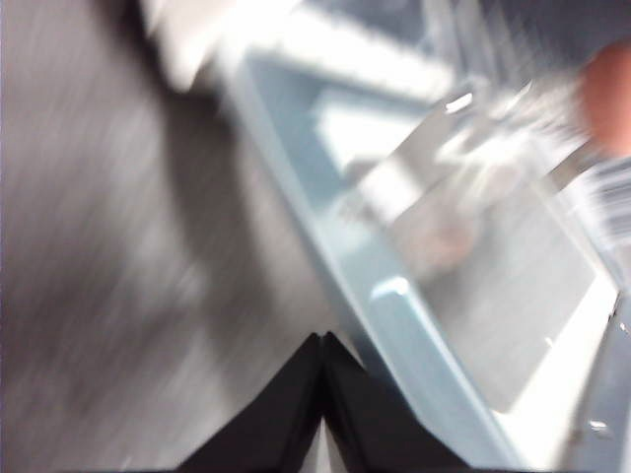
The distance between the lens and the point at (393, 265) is 160 millimetres.
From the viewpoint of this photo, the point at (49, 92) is 132 millimetres away.
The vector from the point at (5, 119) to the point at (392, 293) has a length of 123 millimetres.
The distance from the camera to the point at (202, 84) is 169 millimetres.
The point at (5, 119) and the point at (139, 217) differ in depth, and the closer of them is the point at (5, 119).
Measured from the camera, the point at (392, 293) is 149 millimetres away.
